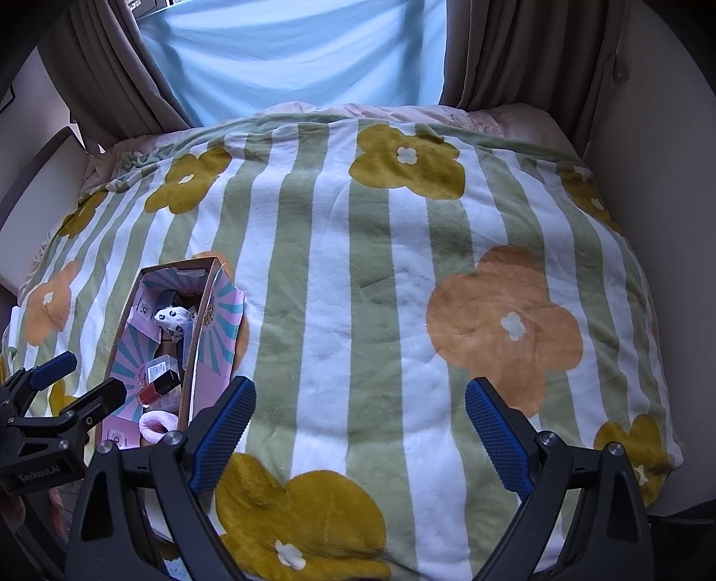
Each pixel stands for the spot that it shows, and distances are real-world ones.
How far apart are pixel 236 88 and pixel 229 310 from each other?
3.191 ft

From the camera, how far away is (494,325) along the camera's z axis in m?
0.384

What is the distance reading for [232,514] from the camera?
0.845 ft

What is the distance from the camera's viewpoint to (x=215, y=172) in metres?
0.574

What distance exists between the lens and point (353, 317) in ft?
1.378

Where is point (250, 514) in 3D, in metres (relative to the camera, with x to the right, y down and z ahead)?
(-0.144, 0.279, 0.266)

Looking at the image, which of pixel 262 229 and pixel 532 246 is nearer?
pixel 532 246

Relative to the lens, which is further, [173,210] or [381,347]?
[173,210]

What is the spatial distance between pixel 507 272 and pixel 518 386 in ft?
0.627

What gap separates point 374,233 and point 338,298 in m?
0.131

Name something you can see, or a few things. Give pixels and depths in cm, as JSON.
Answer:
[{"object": "small red-and-black bottle", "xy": [157, 387], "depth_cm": 31.0}]

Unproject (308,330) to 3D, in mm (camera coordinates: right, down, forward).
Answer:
(-76, 39, 409)

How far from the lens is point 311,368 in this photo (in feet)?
1.252

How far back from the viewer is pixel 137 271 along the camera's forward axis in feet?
1.521

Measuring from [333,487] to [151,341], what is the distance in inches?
14.57

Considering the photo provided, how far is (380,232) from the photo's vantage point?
46.0 centimetres

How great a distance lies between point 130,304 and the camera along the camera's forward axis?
13.05 inches

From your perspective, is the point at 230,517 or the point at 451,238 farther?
the point at 451,238
